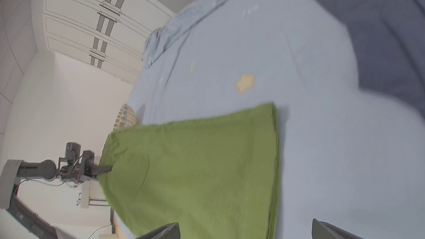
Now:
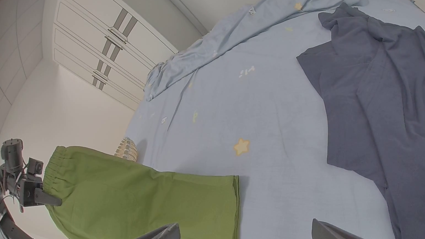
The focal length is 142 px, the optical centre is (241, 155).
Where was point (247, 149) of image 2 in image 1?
[253, 83]
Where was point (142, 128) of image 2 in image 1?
[141, 94]
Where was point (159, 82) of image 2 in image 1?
[157, 46]
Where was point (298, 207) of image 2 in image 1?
[325, 145]
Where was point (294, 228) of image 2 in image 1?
[320, 174]
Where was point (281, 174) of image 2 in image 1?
[298, 105]
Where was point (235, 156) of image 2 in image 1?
[238, 93]
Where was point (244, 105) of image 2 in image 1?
[248, 40]
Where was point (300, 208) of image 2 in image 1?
[327, 146]
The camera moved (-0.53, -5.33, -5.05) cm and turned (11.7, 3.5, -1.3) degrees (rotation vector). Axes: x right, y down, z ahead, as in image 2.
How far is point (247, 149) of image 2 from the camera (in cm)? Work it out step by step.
Same point in image 1: (253, 83)
Lens distortion: too large to triangulate
Estimated depth ≈ 26.5 cm
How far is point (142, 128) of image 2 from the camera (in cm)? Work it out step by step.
Same point in image 1: (141, 94)
Lens distortion: too large to triangulate
Estimated depth ≈ 72.0 cm
